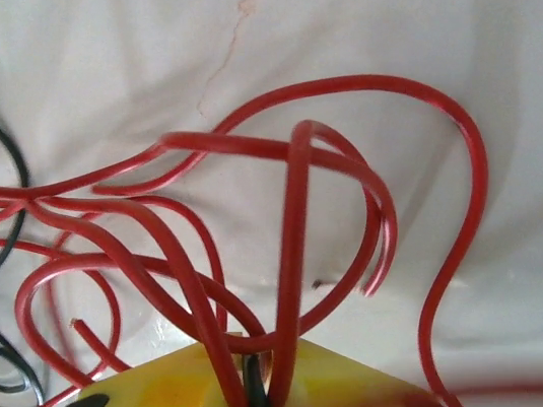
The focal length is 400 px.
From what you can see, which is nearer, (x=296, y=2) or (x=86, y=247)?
(x=296, y=2)

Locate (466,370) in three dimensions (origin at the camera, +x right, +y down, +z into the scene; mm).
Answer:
(53, 45, 109)

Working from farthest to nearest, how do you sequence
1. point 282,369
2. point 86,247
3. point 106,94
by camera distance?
point 86,247
point 106,94
point 282,369

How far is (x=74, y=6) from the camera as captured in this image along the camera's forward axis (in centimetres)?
11.2

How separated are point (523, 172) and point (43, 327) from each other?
18.2 centimetres

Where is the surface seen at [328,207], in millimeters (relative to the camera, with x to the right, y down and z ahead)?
(15, 1, 106)

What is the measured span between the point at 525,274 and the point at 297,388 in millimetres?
64

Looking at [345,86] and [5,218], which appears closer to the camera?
[345,86]

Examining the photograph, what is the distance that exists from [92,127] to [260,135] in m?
0.056

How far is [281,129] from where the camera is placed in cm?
10.4

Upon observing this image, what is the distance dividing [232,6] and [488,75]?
60mm

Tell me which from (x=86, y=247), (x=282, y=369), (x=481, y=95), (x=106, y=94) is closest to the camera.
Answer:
(x=282, y=369)

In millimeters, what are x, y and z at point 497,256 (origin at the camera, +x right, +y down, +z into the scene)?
(54, 13, 97)

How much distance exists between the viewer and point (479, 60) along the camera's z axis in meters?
0.085

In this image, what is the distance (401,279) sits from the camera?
4.19 inches

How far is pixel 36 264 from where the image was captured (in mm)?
154

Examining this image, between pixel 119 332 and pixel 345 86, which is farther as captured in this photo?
pixel 119 332

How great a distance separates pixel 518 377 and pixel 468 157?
0.197ft

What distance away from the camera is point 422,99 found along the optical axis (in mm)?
90

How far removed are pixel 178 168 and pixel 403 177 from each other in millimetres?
62

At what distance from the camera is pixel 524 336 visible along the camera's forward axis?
0.101 meters

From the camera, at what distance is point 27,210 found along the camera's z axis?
0.452 feet

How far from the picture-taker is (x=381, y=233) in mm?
103
